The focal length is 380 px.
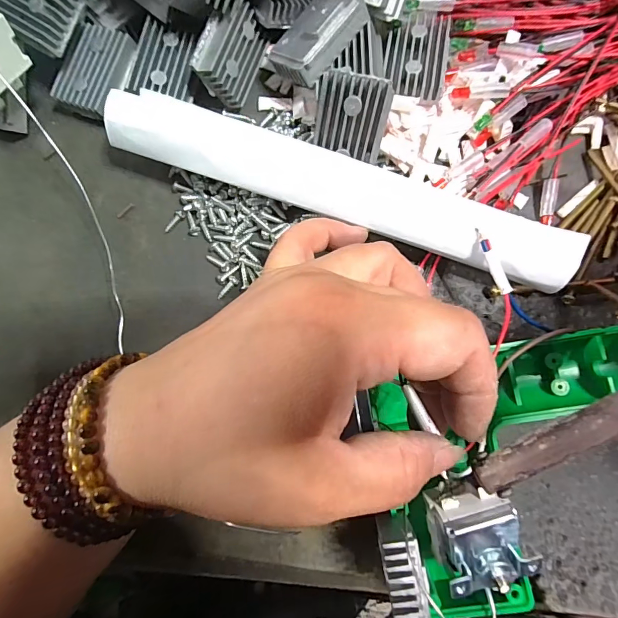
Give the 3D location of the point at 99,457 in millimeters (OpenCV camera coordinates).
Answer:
(-57, 41, 105)

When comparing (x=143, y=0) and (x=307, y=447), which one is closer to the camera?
(x=307, y=447)

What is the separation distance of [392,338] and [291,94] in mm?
173

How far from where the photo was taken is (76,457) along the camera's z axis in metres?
0.10

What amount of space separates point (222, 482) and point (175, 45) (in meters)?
0.22

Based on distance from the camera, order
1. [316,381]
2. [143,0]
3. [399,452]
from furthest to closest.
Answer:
[143,0], [399,452], [316,381]

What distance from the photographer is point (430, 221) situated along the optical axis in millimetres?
180

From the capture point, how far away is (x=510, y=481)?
0.13 meters

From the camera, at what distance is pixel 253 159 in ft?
0.61

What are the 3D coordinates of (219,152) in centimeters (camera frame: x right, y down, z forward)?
(-4.3, -7.4, 18.3)

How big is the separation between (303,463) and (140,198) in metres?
0.18

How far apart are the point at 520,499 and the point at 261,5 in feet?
0.91

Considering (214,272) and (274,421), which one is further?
(214,272)

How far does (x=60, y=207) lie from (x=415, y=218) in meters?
0.19

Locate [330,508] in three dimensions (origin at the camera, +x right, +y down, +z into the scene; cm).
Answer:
(0.6, 5.5, 10.5)

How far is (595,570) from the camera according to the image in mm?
177

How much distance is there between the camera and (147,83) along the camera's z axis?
20.3cm

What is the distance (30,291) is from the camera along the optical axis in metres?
0.20

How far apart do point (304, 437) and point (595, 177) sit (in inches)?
8.29

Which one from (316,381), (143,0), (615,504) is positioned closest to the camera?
(316,381)

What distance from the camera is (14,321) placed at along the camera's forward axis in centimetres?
20.1

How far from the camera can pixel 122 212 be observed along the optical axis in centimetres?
20.8

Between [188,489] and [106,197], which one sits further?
[106,197]
